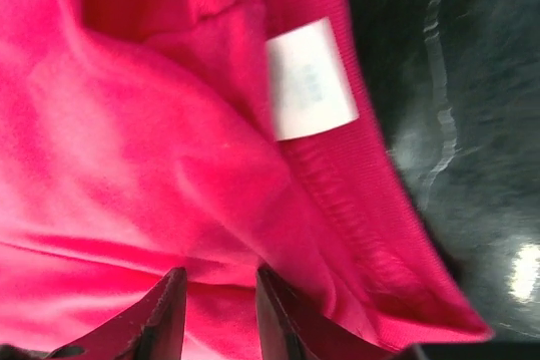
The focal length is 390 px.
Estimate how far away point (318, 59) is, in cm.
9.9
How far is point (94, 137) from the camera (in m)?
0.119
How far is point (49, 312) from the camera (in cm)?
18.1
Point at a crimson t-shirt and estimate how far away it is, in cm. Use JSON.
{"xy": [99, 132], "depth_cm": 11.8}
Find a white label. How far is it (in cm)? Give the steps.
Position in the image: (310, 80)
Endpoints: (288, 32), (319, 133)
Size in pixels = √((319 - 288)² + (133 - 32)²) = 106 px
Actual size ≈ 2.8 cm
Depth = focal length × actual size / size in pixels = 390 × 2.8 / 106 = 10.3 cm
